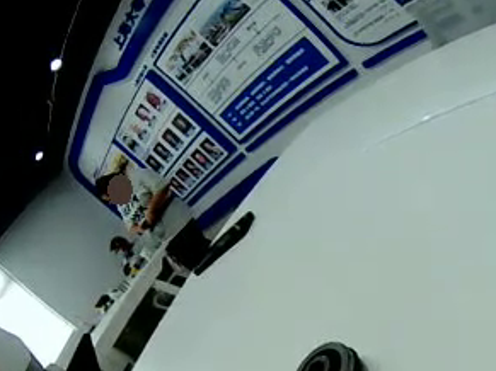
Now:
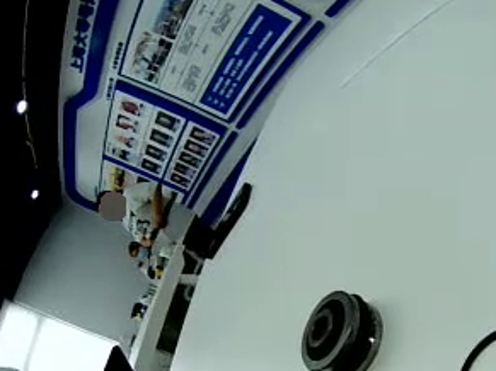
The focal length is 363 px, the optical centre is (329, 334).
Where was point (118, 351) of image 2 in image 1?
[88, 339]
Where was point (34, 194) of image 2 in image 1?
[39, 156]
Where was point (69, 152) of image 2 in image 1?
[83, 125]
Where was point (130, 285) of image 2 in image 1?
[102, 274]
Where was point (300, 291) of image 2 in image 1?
[292, 331]
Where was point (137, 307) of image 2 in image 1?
[104, 299]
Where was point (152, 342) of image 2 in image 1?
[110, 339]
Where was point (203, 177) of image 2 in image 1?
[201, 189]
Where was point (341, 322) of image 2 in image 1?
[337, 370]
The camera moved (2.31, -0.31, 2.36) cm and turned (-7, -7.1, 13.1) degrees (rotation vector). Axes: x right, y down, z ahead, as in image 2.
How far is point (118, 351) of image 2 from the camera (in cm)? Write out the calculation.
Same point in image 1: (88, 339)
Lens distortion: too large to triangulate
Estimated depth ≈ 54.5 cm
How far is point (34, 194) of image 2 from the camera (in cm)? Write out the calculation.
Same point in image 1: (39, 156)
Lens distortion: too large to triangulate
Estimated depth ≈ 272.9 cm
